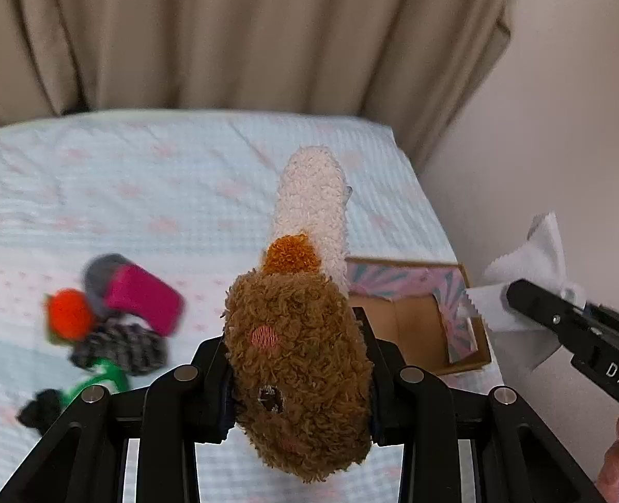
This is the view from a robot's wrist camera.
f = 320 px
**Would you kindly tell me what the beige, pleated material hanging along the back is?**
It appears to be a curtain.

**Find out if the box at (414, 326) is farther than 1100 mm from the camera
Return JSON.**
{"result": false}

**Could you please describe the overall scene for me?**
A black gripper is holding a fuzzy brown and white item above a bed with a pale, patterned cover. A small pile of colorful items lies to the left, and an open box sits to the right near a second gripper holding something white and thin. A beige curtain and a plain wall are in the background.

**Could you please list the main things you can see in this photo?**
I can see a fuzzy brown and white item held in black gripper jaws, a pile of colorful items, an open box, a piece of white tissue or cloth held by another black gripper, a bed and a curtain.

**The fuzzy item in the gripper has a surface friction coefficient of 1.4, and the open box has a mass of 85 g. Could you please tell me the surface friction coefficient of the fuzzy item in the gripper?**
The surface friction coefficient of the fuzzy item is 1.4.

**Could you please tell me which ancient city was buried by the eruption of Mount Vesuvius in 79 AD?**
Pompeii

